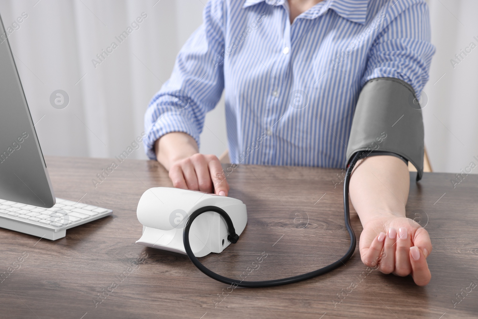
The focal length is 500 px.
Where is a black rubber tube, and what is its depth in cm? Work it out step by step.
Position in the image: (235, 238)
Edge pixels: (190, 258), (352, 229)
Size in the image = √((352 - 190)² + (258 - 229)²) = 165 px
Actual size ≈ 19.6 cm
Depth = focal length × actual size / size in the image = 500 × 19.6 / 165 = 59.4 cm
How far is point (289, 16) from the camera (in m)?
1.095
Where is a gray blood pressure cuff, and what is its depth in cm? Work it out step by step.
Position in the image: (387, 122)
Edge pixels: (372, 79), (417, 180)
Size in the image = √((417 - 372)² + (180 - 79)²) = 111 px
Actual size ≈ 18.4 cm
Depth = focal length × actual size / size in the image = 500 × 18.4 / 111 = 82.9 cm
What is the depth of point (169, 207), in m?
0.625
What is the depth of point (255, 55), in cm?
110.4
